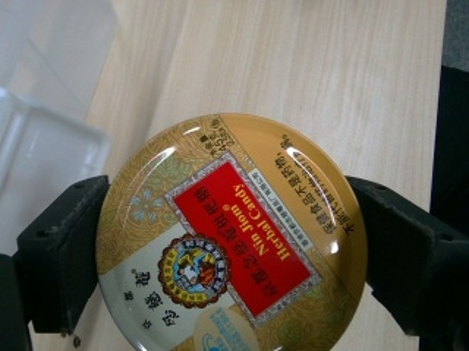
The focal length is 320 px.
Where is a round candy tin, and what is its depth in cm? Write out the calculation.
Position in the image: (232, 240)
Edges: (98, 231), (364, 231)
Apparent span = 364 - 98 = 266 px
True span: about 6.7 cm
Depth = focal length * true span / apparent span = 320 * 6.7 / 266 = 8.1 cm
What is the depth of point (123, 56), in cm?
22.7
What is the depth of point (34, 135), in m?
0.135
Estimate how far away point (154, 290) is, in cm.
7.8
